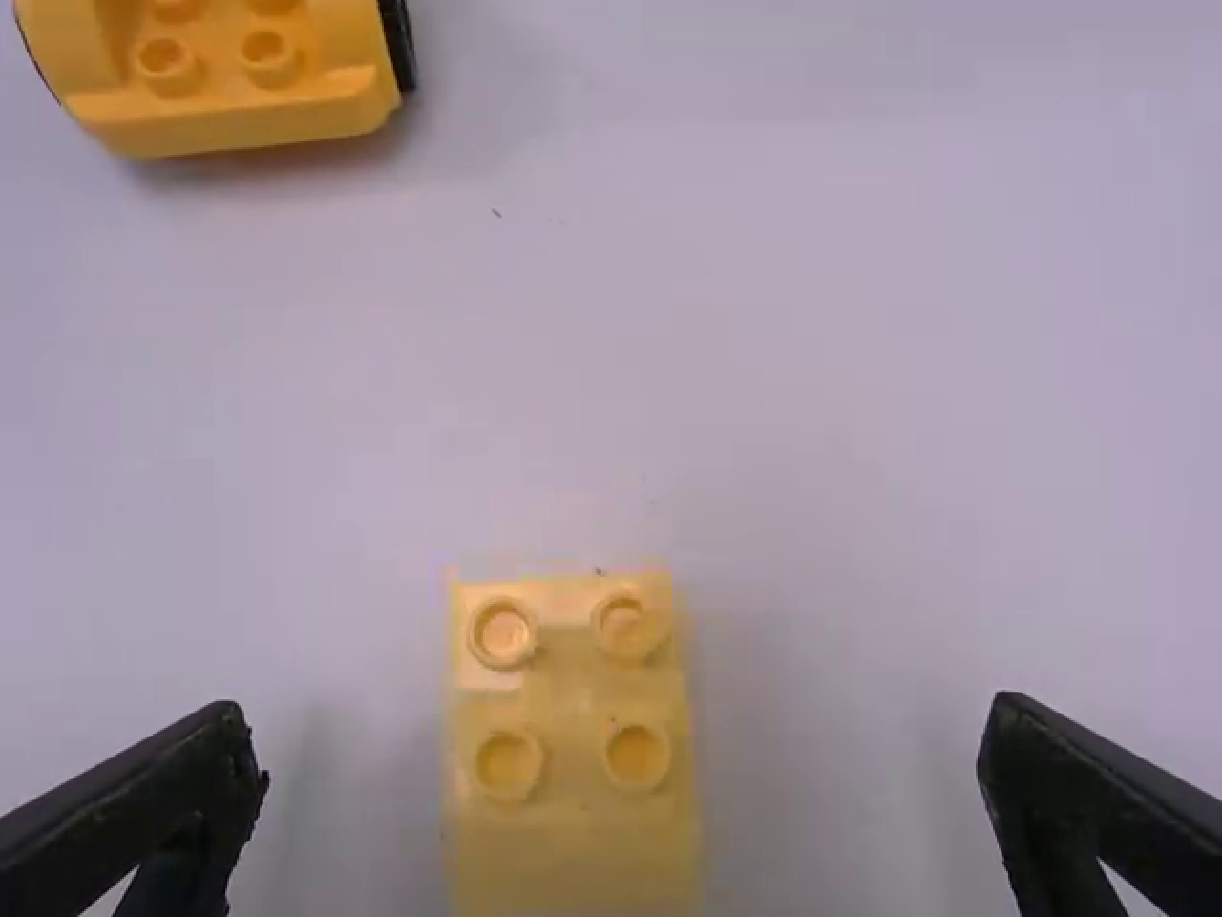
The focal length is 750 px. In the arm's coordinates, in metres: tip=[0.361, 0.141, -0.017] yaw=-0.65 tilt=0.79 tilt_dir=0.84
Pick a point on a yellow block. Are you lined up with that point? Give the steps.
Yellow block: pixel (163, 77)
Spot straight below the gripper: (618, 741)
Gap right in the image ≈ -0.073 m
Gap up in the image ≈ 0.100 m
Image right, in the arm's axes = (cos(yaw), sin(yaw)) = (cos(-0.65), sin(-0.65)) = (0.796, -0.605)
Image up, in the arm's axes = (-sin(yaw), cos(yaw)) = (0.605, 0.796)
Move = gap right × image right + gap up × image up = -0.073 × (0.796, -0.605) + 0.100 × (0.605, 0.796) = (0.002, 0.124) m
Target = tip + move = (0.361, 0.141) + (0.002, 0.124) = (0.363, 0.265) m
Length of the move = √(0.002² + 0.124²) = 0.124 m
Lined up (within 0.02 m)? 0.124 ≥ 0.02, so no
